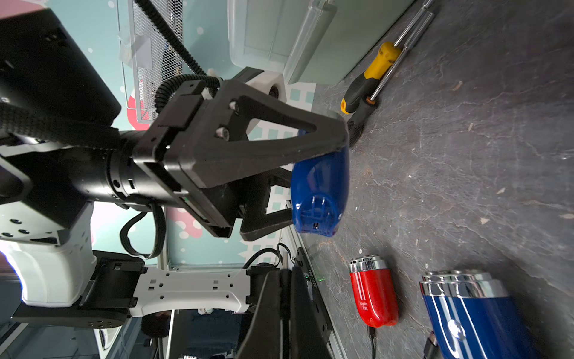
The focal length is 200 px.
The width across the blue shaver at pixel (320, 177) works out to 31 millimeters.
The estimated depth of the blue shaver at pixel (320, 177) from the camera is 106 millimeters.
